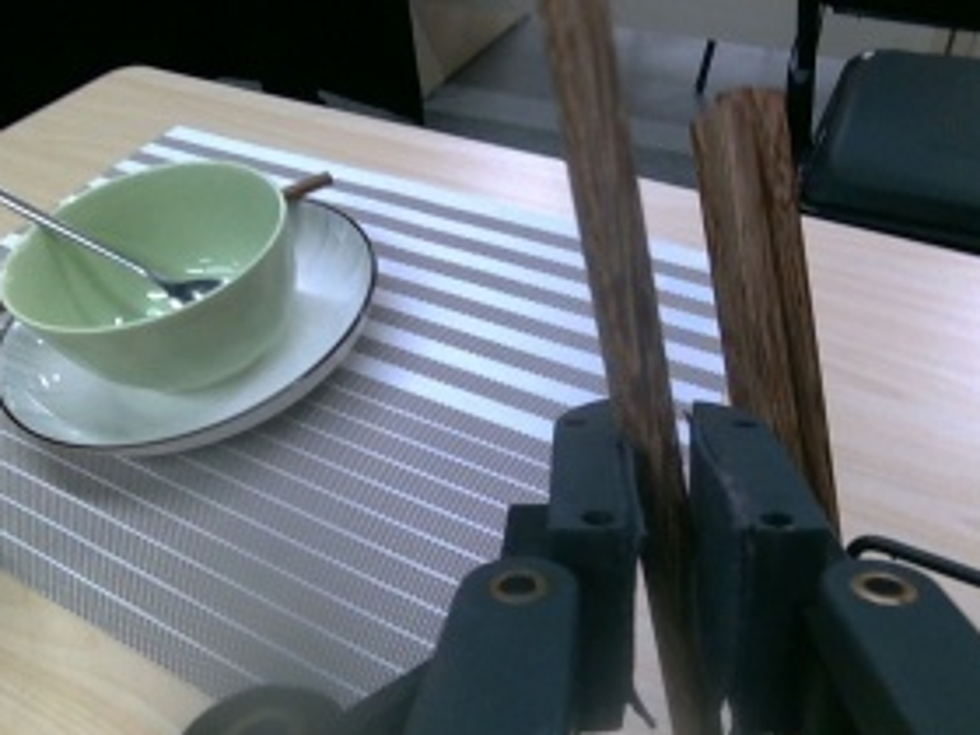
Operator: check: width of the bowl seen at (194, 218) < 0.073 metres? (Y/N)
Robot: N
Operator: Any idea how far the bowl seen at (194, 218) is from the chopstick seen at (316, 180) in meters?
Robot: 0.068 metres
